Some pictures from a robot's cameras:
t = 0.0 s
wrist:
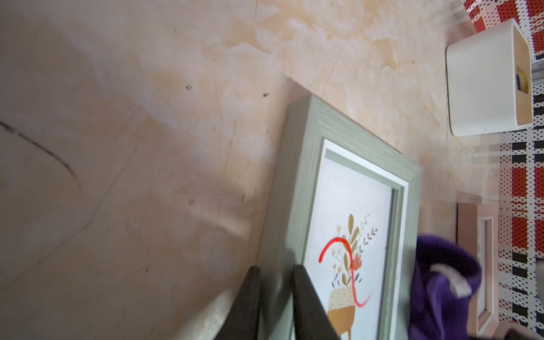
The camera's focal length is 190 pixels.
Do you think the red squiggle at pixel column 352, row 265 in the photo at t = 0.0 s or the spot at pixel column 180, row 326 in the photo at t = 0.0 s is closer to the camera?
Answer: The spot at pixel column 180, row 326 in the photo at t = 0.0 s, it seems.
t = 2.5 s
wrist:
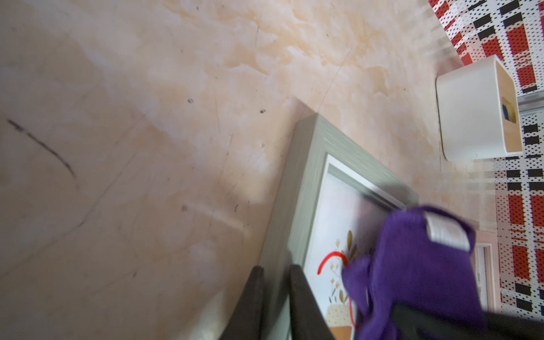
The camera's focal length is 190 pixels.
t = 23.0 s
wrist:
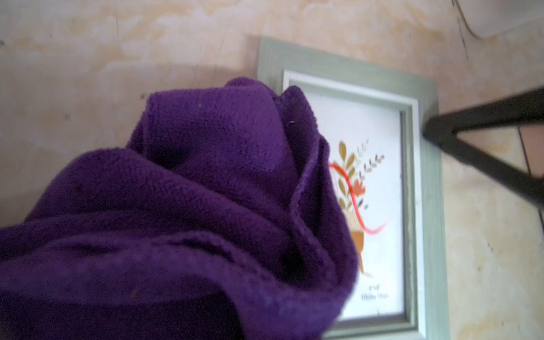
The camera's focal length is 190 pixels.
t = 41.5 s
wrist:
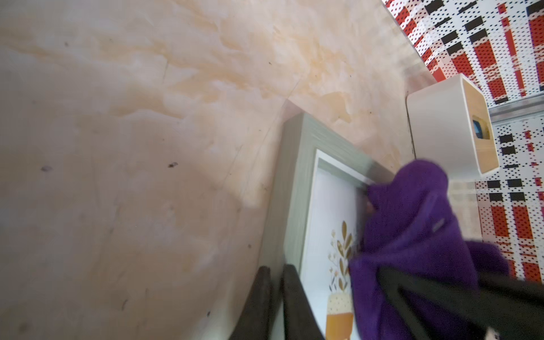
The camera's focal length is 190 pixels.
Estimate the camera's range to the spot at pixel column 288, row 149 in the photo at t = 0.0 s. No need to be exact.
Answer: I'd say 0.10 m.
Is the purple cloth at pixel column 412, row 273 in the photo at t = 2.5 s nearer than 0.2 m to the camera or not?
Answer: Yep.
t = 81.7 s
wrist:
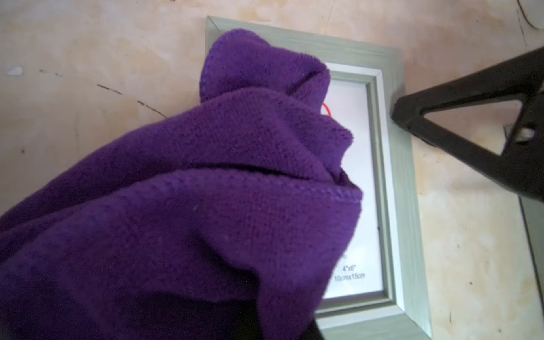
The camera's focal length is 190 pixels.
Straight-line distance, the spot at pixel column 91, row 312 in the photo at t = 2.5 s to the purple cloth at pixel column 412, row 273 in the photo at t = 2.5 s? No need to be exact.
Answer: Somewhere around 0.16 m.
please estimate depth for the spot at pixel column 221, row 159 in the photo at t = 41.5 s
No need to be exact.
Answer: Its depth is about 0.11 m.
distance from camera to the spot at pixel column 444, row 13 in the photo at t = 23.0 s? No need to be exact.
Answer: It's 0.19 m away.
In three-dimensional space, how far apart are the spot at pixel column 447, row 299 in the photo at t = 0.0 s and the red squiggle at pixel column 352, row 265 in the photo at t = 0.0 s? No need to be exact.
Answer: About 0.10 m apart.
